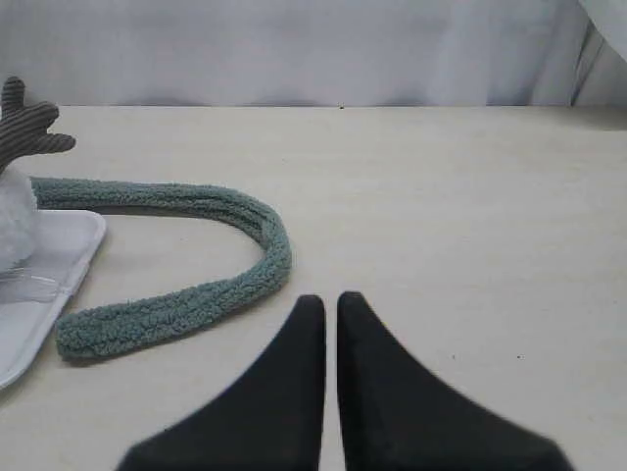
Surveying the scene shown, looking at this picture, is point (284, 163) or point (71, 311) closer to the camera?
point (71, 311)

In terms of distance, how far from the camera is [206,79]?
26.50 inches

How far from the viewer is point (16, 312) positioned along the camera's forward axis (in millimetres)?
345

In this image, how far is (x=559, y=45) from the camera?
68.7cm

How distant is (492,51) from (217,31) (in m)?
0.379

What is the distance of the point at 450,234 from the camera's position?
0.457m

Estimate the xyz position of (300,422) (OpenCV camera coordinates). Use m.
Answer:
(-0.002, 0.027, 0.063)

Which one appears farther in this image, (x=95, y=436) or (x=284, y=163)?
(x=284, y=163)

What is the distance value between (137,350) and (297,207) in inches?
8.30

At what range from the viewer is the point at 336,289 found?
386mm

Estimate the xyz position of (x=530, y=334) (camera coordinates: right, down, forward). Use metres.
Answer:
(0.160, 0.087, 0.358)

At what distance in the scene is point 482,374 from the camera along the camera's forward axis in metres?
0.326

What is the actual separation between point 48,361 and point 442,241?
12.85 inches

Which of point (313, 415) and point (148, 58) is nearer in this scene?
point (313, 415)

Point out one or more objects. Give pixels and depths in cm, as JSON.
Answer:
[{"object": "scarf", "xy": [197, 295], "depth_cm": 35.8}]

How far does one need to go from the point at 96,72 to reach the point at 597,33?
690 millimetres

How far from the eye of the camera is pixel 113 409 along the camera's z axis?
29.1cm

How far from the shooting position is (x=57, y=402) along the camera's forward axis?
0.958 feet
